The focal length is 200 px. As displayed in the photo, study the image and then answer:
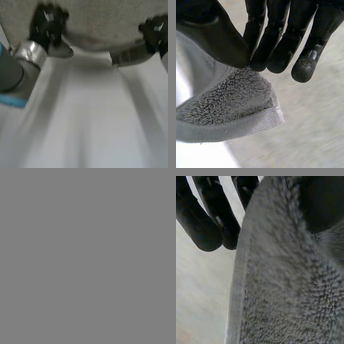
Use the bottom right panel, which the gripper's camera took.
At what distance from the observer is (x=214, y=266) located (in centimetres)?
59.9

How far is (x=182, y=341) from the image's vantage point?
0.536 metres

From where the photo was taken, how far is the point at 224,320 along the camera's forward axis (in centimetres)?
56.4

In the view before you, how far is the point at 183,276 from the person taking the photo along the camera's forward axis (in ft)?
1.900

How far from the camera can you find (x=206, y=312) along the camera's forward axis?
56.1 cm

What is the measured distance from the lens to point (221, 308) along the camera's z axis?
1.864 feet

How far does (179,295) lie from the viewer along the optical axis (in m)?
0.565

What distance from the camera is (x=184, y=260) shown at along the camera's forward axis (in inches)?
23.26
